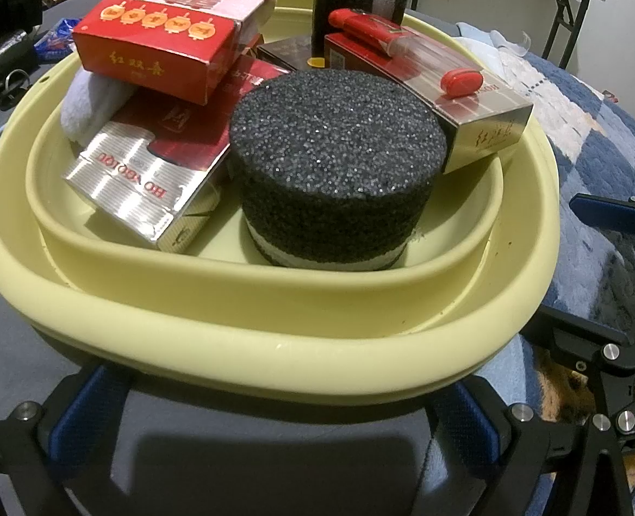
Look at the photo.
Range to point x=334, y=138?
Around 8.1 cm.
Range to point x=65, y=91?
Around 12.8 cm.
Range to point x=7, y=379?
Around 8.2 cm.
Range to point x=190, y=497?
Around 8.0 cm.
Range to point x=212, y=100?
Around 11.6 cm.
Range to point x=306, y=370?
Around 6.9 cm.
